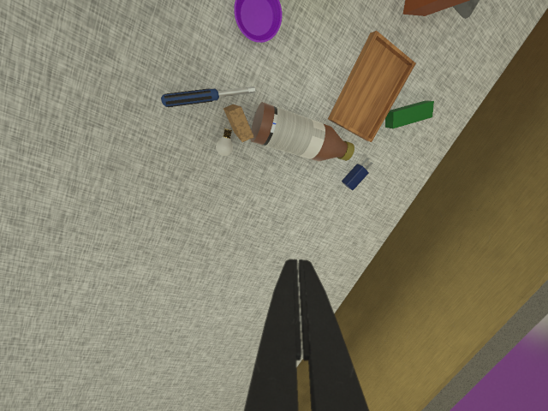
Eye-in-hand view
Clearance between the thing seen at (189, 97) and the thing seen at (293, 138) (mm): 17
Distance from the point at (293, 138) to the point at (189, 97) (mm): 148
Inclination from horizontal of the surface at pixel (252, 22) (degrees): 0
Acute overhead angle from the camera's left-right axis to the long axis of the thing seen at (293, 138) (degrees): 18
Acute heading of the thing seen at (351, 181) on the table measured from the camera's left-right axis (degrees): 48
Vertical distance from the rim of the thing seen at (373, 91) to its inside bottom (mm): 10
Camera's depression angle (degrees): 61
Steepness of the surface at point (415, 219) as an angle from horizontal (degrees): 90
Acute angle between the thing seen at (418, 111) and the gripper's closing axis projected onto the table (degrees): 14
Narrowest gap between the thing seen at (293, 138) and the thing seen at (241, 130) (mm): 11
